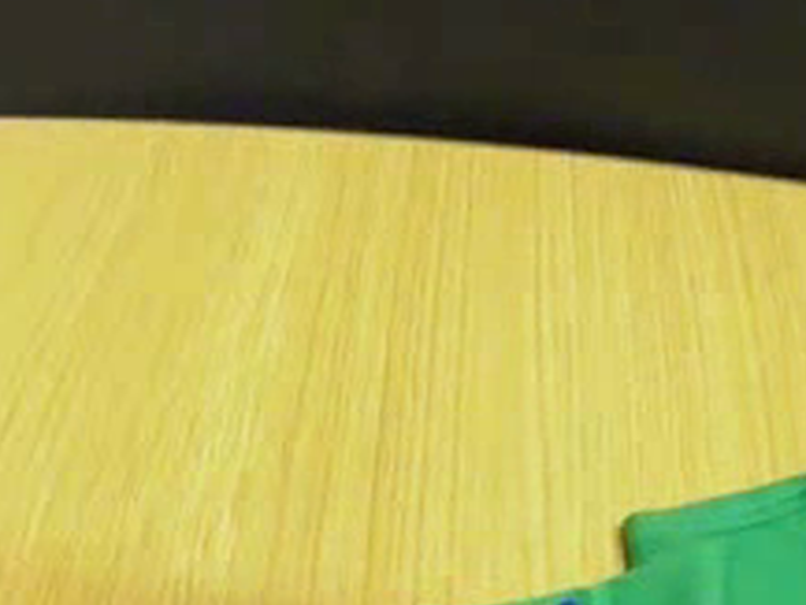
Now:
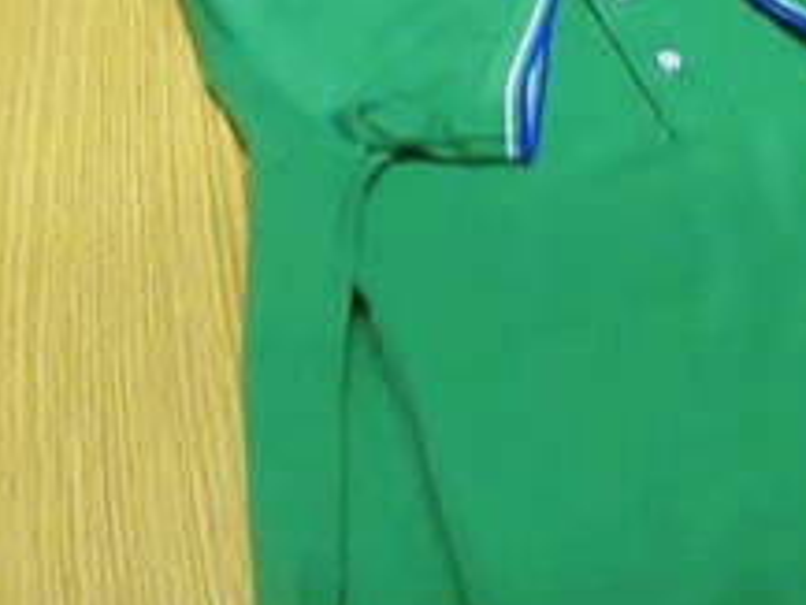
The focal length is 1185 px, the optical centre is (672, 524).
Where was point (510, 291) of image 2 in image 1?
out of view
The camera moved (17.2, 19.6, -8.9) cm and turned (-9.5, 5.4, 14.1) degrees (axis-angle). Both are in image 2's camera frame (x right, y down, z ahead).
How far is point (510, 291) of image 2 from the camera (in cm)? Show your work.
Same point in image 1: out of view, so can't triangulate
Depth ≈ 28.2 cm
